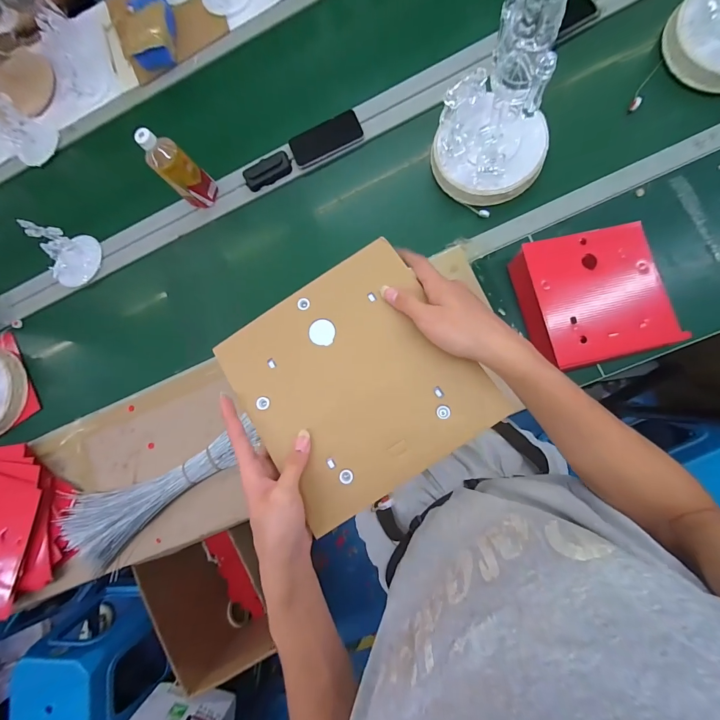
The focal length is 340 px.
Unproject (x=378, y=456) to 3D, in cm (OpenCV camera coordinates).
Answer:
(1.9, 9.8, 34.2)

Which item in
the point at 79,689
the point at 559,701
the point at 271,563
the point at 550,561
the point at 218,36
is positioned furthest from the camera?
the point at 79,689

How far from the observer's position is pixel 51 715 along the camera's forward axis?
3.385 feet

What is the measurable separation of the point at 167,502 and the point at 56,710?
101.2cm

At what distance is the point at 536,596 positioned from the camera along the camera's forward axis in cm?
18.8

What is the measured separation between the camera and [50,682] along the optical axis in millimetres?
1034

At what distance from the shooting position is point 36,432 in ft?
2.832

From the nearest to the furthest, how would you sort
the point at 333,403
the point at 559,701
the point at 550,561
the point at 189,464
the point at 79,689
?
the point at 559,701, the point at 550,561, the point at 333,403, the point at 189,464, the point at 79,689

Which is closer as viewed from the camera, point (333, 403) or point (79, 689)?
point (333, 403)

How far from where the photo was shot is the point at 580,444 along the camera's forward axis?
311 millimetres

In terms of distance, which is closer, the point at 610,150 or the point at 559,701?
the point at 559,701

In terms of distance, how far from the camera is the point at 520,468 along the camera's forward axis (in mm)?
446

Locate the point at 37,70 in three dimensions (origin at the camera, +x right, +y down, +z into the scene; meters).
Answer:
(-0.865, -0.777, 0.901)

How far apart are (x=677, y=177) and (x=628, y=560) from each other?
785mm

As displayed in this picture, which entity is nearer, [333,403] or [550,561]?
[550,561]

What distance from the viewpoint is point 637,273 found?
1.976 feet

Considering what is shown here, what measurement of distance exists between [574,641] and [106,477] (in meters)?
0.878

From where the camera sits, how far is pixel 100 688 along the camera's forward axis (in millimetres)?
1036

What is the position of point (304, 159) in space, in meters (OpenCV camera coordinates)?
(-0.123, -0.444, 0.745)

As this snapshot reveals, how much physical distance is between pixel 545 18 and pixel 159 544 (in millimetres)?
1088

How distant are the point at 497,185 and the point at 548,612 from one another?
2.242ft

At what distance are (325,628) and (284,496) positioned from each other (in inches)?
5.60

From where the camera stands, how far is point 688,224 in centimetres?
62.9
